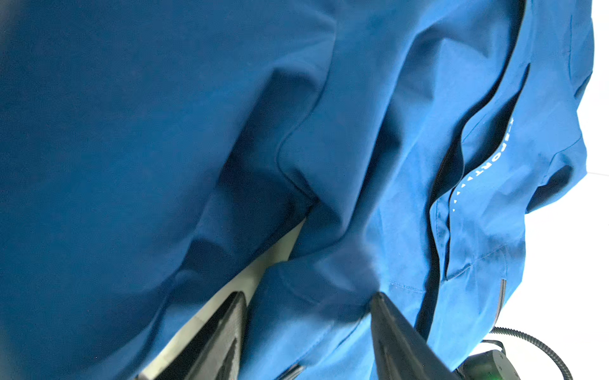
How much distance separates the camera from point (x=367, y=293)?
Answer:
about 3.8 inches
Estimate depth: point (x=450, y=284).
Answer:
about 7.4 inches
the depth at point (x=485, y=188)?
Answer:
about 7.1 inches
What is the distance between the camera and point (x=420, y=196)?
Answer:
about 6.0 inches
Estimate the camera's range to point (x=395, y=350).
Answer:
about 2.7 inches
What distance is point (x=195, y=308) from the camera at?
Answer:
about 4.4 inches
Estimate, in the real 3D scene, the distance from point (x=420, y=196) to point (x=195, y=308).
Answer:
about 6.1 inches
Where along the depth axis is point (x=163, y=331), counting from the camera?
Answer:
about 4.3 inches
